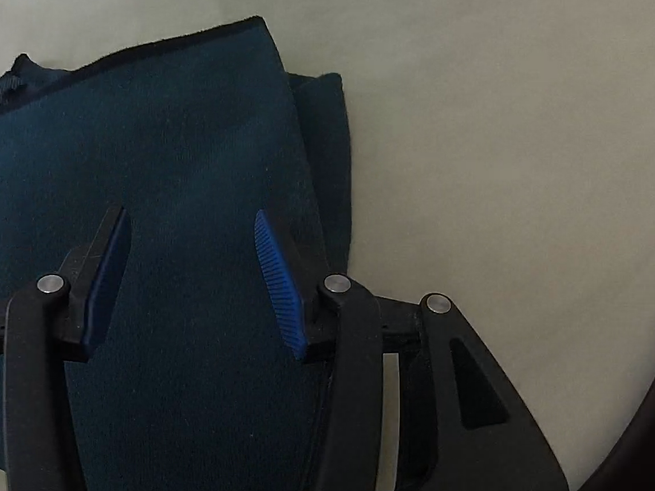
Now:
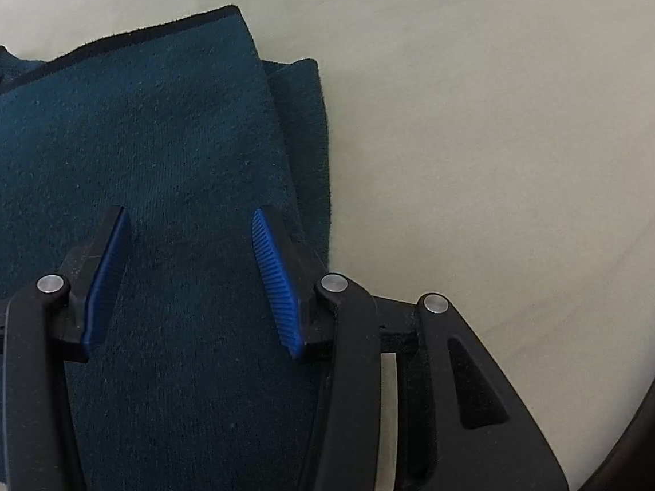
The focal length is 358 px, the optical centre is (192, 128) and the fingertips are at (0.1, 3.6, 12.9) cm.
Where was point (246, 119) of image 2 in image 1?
[270, 132]
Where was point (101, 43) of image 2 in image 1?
[125, 53]
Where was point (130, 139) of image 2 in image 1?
[156, 153]
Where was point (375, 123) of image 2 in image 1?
[396, 136]
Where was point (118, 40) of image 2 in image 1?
[143, 50]
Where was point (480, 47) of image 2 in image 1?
[497, 55]
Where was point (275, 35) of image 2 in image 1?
[298, 44]
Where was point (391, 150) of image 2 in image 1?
[410, 161]
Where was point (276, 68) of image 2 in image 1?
[301, 82]
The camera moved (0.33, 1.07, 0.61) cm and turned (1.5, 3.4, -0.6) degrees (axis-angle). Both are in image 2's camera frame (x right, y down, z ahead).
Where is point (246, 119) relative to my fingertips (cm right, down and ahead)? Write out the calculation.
Match in image 1: (270, 132)
Lens distortion: small
Without the rotation = (270, 132) rotated by (-1.5, -3.4, 0.6) degrees = (248, 142)
Disparity in y = 142 - 119 = 23 px
Pixels from centre = 142 - 128 = 14 px
Depth = (focal length * move down - pixels from centre * move ahead) / disparity = (358 * 1.07 - 14 * 0.61) / 23 = (383.06 - 8.54) / 23 = 374.52 / 23 = 16.3 cm
Right of the camera = (x - centre x) * depth / focal length = (246 - 192) * 16.3 / 358 = 2.5 cm
Down from the camera = (y - centre y) * depth / focal length = (119 - 128) * 16.3 / 358 = -0.4 cm
From the fingertips = (right, down, depth) - fingertips = (2.5, -0.4, 16.3) - (0.1, 3.6, 12.9) = (2.4, -4.0, 3.4) cm
Between the fingers? no
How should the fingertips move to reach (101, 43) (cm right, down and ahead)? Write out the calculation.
Match in image 1: (125, 53)
Lens distortion: too large to triangulate
Depth ≈ 22.5 cm
Right of the camera ≈ -6.0 cm
Down from the camera ≈ -5.6 cm
From the fingertips = (right, down, depth) - fingertips = (-6.0, -5.6, 22.5) - (0.1, 3.6, 12.9) = (-6.1, -9.2, 9.6) cm
Between the fingers? no
